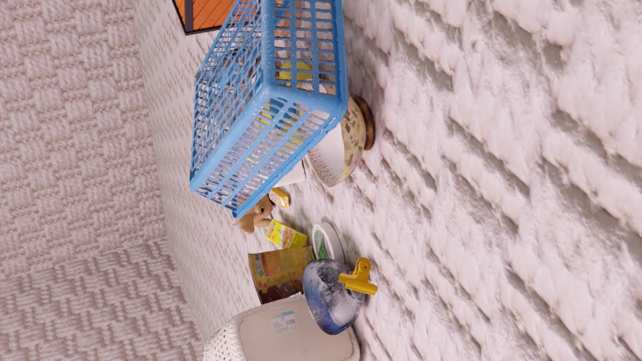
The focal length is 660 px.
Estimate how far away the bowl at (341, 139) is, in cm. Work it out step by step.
Endpoints: (370, 109), (317, 177)
Physical size ≈ 11.1 cm
Size in pixels = √((370 - 317)² + (177 - 109)²) = 86 px
Distance = focal length · physical size / size in pixels = 660 · 11.1 / 86 = 85.2 cm
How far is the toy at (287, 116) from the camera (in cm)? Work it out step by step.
Endpoints: (287, 60), (279, 165)
Physical size ≈ 16.1 cm
Size in pixels = √((287 - 279)² + (165 - 60)²) = 105 px
Distance = focal length · physical size / size in pixels = 660 · 16.1 / 105 = 101.2 cm
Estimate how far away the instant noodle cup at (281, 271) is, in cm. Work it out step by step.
Endpoints: (249, 268), (315, 258)
Physical size ≈ 11.4 cm
Size in pixels = √((315 - 249)² + (268 - 258)²) = 67 px
Distance = focal length · physical size / size in pixels = 660 · 11.4 / 67 = 112.3 cm
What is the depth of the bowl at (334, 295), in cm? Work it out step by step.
Endpoints: (333, 259), (333, 334)
Physical size ≈ 11.0 cm
Size in pixels = 334 - 259 = 75 px
Distance = focal length · physical size / size in pixels = 660 · 11.0 / 75 = 96.8 cm
